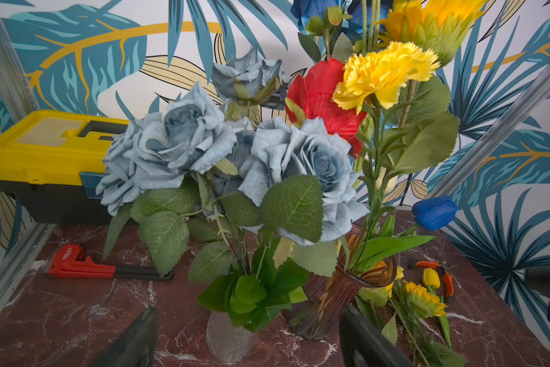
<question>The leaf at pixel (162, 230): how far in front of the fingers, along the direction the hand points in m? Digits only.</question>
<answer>0.067</answer>
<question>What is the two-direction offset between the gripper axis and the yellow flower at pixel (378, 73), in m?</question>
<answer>0.094 to the right / 0.089 up</answer>
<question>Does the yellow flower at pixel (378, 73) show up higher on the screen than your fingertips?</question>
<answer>yes</answer>
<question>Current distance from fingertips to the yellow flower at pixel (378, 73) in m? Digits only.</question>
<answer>0.172</answer>
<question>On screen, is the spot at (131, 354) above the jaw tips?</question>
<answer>no</answer>
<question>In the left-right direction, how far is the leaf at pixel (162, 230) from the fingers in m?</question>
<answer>0.063 to the left</answer>
